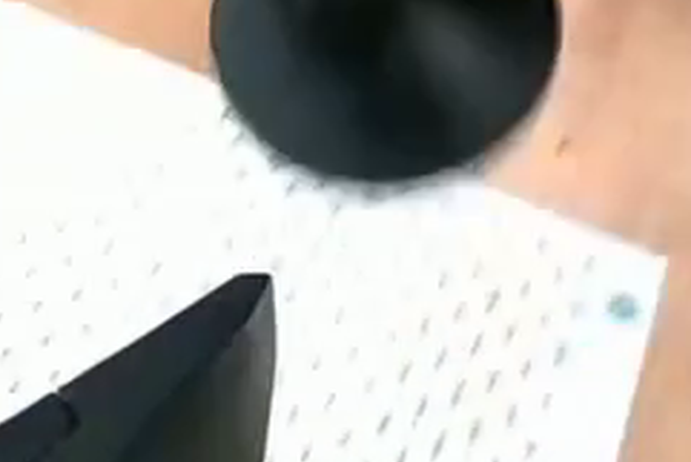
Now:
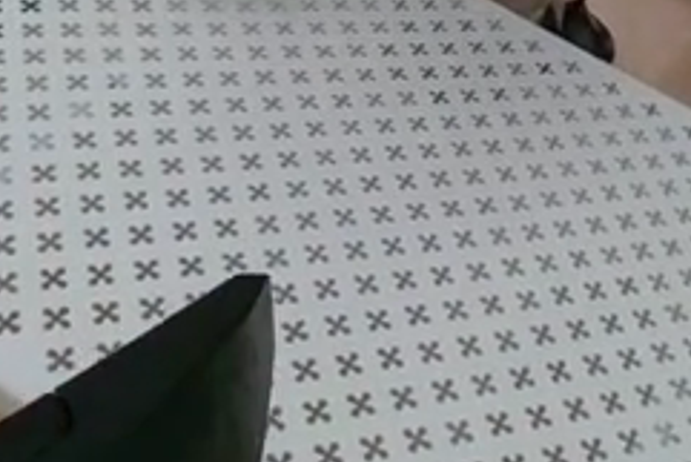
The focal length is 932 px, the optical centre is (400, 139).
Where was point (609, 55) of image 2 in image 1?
hidden
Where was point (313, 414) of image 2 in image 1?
out of view
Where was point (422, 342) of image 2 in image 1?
out of view
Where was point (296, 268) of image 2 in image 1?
out of view
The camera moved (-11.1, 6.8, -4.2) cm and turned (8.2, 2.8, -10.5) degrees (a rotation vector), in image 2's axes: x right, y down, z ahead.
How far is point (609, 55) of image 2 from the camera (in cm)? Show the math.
Same point in image 1: hidden, so can't triangulate
Depth by eye ≈ 56.7 cm
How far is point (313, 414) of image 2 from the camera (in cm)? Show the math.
Same point in image 1: out of view, so can't triangulate
Depth by eye ≈ 22.3 cm
